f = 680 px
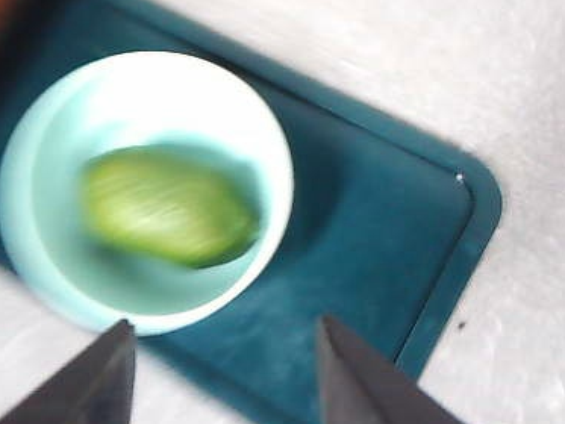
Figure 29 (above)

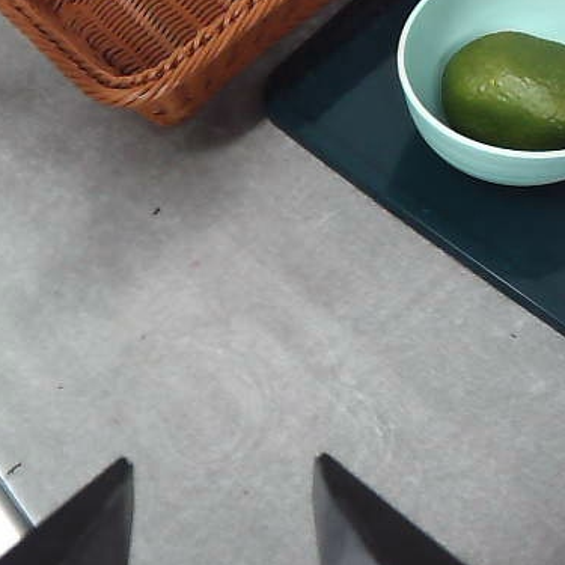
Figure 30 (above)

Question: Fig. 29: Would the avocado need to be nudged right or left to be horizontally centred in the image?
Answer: right

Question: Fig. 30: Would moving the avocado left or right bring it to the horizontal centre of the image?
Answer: left

